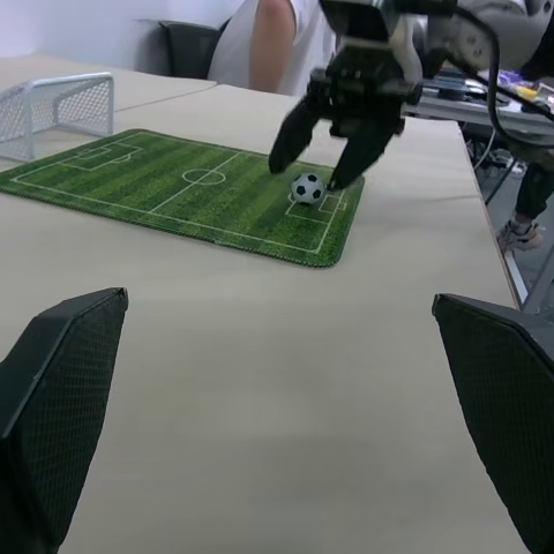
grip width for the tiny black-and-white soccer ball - 2.1 cm
